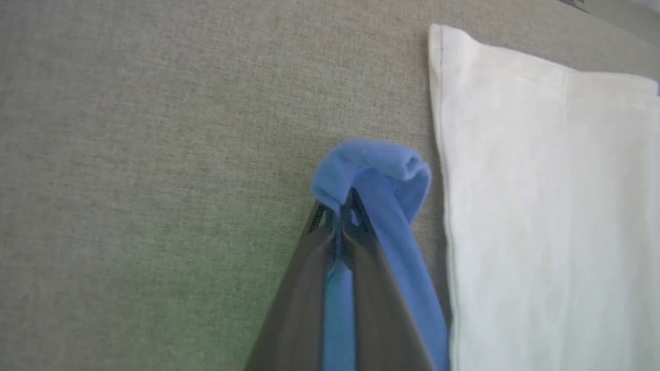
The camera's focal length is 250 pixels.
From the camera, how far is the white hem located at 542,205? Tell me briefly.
Estimated at 0.124 m.
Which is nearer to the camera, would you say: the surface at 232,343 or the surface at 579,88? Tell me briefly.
Going with the surface at 232,343.
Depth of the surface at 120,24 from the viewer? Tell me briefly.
I'd estimate 0.109 m.
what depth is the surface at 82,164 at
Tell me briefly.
That's 0.102 m.
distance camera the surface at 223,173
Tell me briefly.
0.109 m or so.
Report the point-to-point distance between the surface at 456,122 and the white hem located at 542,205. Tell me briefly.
Looks like 0.061 m.
